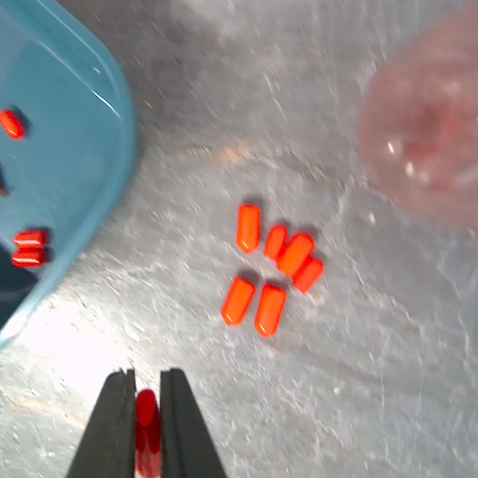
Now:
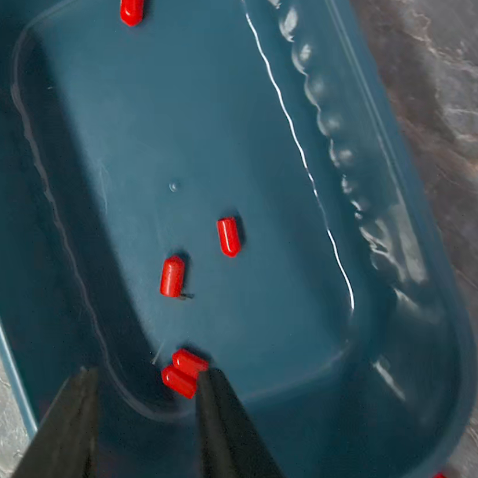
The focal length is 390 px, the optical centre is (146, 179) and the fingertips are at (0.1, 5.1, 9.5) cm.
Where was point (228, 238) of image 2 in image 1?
[11, 127]
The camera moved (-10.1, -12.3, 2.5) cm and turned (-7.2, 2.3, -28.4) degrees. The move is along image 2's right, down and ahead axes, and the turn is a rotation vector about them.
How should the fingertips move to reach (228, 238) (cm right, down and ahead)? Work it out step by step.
Match in image 1: (11, 127)
Lens distortion: small
Corrected for the turn = (11, 127) rotated by (7.2, -2.3, 28.4) degrees = (44, 11)
Parallax in y = 11 - 238 = -227 px
Pixels from centre = 11 - 179 = -168 px
Depth = (focal length * move down - pixels from centre * move ahead) / parallax = (390 * (-12.3) - (-168) * 2.5) / (-227) = (-4797 - (-420)) / (-227) = -4377 / (-227) = 19.3 cm
Right of the camera: about 4.0 cm
Down from the camera: about 2.7 cm
From the fingertips = (right, down, depth) - fingertips = (4.0, 2.7, 19.3) - (0.1, 5.1, 9.5) = (3.9, -2.4, 9.8) cm
Would closing now pinch that exact spot? no
